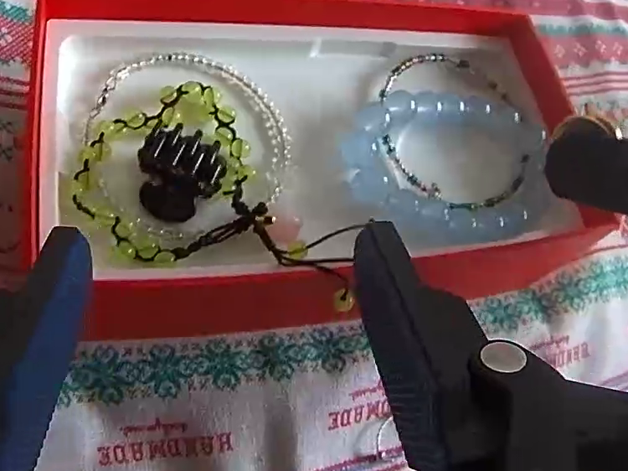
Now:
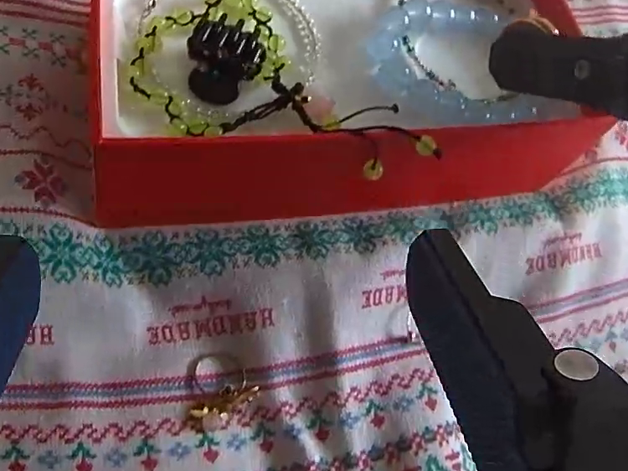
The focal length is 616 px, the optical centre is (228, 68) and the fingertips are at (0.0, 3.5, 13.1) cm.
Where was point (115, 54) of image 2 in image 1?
[56, 165]
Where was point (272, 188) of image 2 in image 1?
[231, 315]
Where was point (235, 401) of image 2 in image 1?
out of view
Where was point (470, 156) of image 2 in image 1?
[452, 275]
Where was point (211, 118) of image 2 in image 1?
[163, 240]
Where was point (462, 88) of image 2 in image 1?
[447, 193]
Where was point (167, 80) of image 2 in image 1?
[115, 193]
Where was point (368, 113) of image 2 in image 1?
[340, 236]
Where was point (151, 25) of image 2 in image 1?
[98, 130]
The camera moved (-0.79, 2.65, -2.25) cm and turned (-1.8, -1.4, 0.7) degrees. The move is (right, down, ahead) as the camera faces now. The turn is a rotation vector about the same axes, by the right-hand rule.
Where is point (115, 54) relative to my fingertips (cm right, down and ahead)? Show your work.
Same point in image 1: (56, 165)
Lens distortion: small
Without the rotation = (56, 165) rotated by (1.8, 1.4, -0.7) degrees = (74, 147)
Disparity in y = 147 − 54 = 93 px
Pixels from centre = 147 − 68 = 79 px
Depth = (focal length × move down − pixels from centre × move ahead) / disparity = (616 × 2.65 − 79 × (-2.25)) / 93 = (1632.4 − (-177.75)) / 93 = 1810.15 / 93 = 19.5 cm
Right of the camera = (x − centre x) × depth / focal length = (115 − 228) × 19.5 / 616 = -3.6 cm
Down from the camera = (y − centre y) × depth / focal length = (54 − 68) × 19.5 / 616 = -0.4 cm
From the fingertips = (right, down, depth) − fingertips = (-3.6, -0.4, 19.5) − (0.0, 3.5, 13.1) = (-3.6, -3.9, 6.4) cm
Between the fingers? no
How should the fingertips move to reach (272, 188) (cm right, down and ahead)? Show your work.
Same point in image 1: (231, 315)
Lens distortion: too large to triangulate
Estimated depth ≈ 18.5 cm
Right of the camera = (x − centre x) × depth / focal length = (272 − 228) × 18.5 / 616 = 1.3 cm
Down from the camera = (y − centre y) × depth / focal length = (188 − 68) × 18.5 / 616 = 3.6 cm
From the fingertips = (right, down, depth) − fingertips = (1.3, 3.6, 18.5) − (0.0, 3.5, 13.1) = (1.3, 0.1, 5.4) cm
Between the fingers? no
